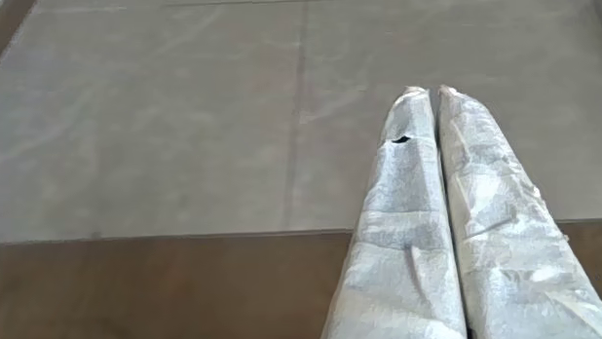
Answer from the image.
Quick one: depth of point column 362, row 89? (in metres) 1.143 m
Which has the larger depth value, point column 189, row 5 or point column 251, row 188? point column 189, row 5
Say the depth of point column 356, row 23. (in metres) 1.280 m
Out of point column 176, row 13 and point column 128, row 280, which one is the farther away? point column 176, row 13
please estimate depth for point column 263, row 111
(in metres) 1.129 m
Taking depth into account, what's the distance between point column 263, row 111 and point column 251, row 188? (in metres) 0.177 m
